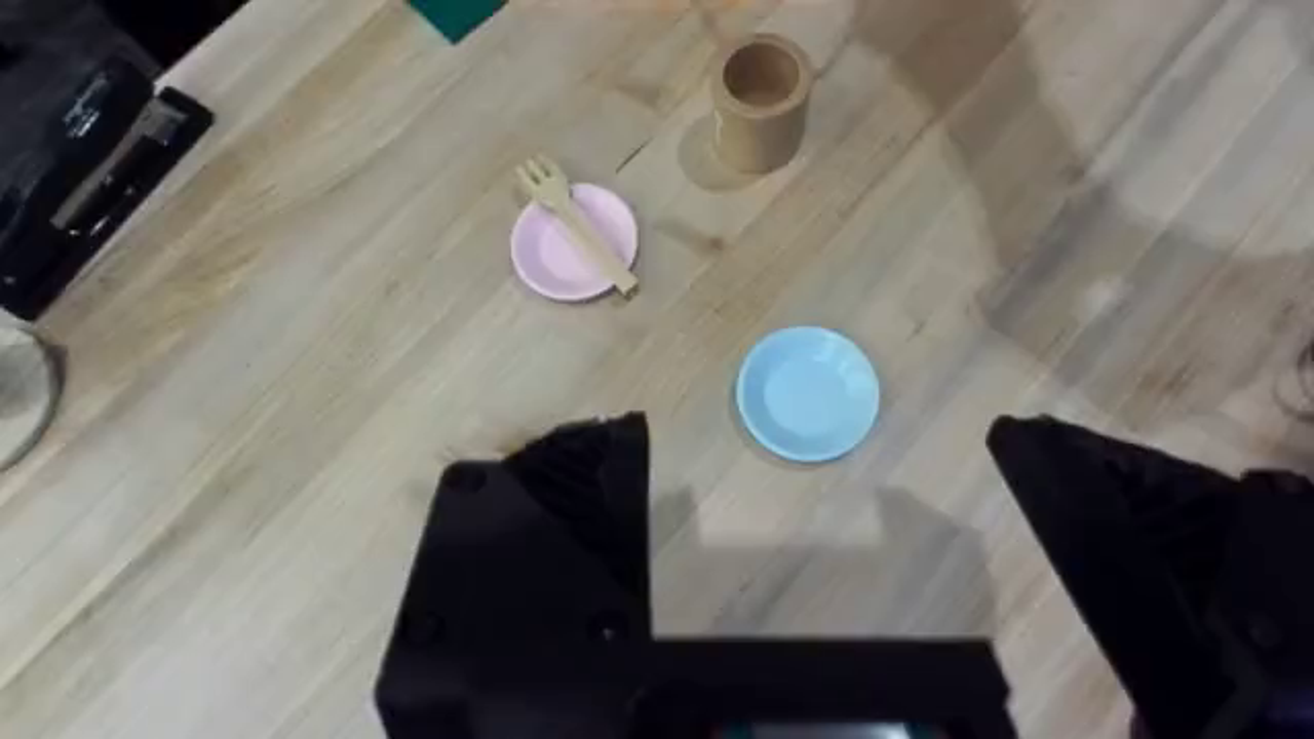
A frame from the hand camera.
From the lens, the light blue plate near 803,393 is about 428 millimetres away.
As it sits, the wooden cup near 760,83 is 58 millimetres tall.
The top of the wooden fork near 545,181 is 19 millimetres above the table.
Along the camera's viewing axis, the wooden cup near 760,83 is 459 millimetres out.
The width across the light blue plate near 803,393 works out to 80 millimetres.
